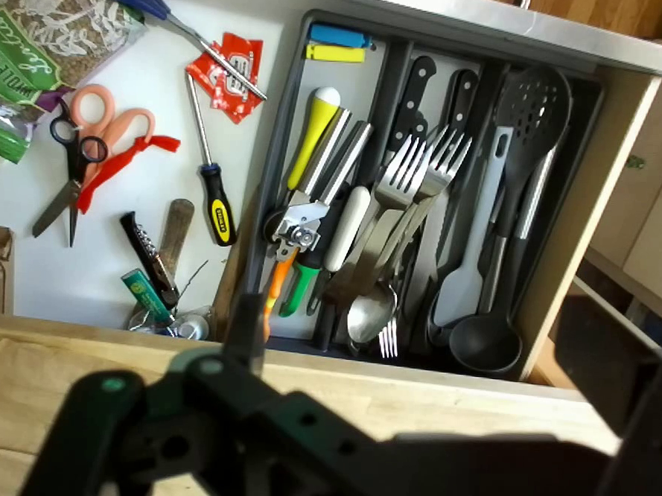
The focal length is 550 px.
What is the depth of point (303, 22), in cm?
50.9
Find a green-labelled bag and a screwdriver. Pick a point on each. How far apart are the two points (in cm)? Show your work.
Green-labelled bag: at (26, 59), depth ≈ 49.4 cm
Screwdriver: at (213, 196), depth ≈ 60.5 cm
Offset in the image plane ≈ 18.8 cm
Depth offset = 60.5 - 49.4 = 11.1 cm
Straight-line distance = √(offset in the image plane² + depth offset²) = √(18.8² + 11.1²) = 21.8 cm
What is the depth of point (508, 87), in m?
0.561
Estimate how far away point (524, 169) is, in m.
0.594
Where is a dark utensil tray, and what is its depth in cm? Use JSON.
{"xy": [281, 157], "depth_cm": 59.4}
